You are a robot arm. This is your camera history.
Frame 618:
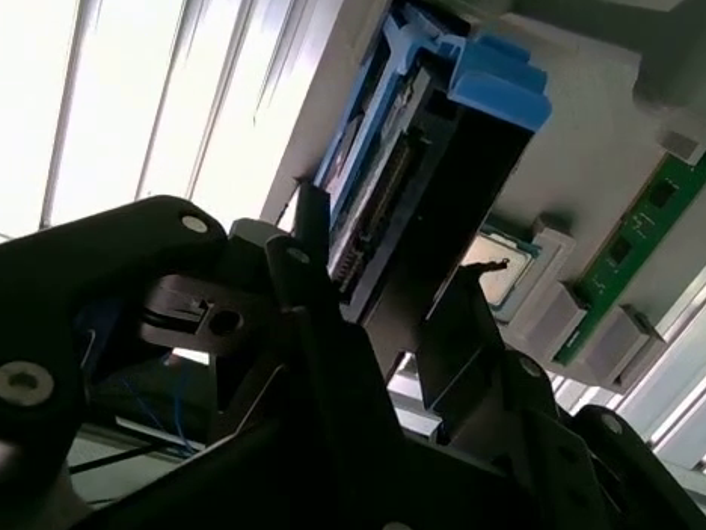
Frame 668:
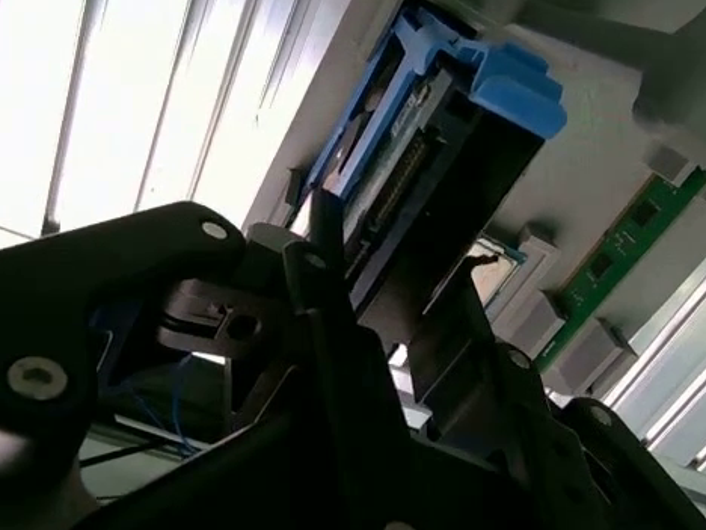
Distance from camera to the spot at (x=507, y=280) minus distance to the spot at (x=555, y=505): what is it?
20.4 cm.
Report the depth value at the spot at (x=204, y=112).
26.4 cm.
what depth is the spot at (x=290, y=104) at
26.3 cm.
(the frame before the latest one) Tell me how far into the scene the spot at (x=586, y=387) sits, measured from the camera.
33.0 cm.
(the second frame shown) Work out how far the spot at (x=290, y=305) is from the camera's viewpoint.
11.0 cm.
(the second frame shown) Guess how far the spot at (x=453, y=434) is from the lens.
11.5 cm.
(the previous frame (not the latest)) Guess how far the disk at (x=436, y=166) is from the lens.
11.4 cm.
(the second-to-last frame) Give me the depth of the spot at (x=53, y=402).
6.2 cm.
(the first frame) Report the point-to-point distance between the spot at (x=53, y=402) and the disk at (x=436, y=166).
7.8 cm.
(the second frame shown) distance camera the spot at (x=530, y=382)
11.2 cm.
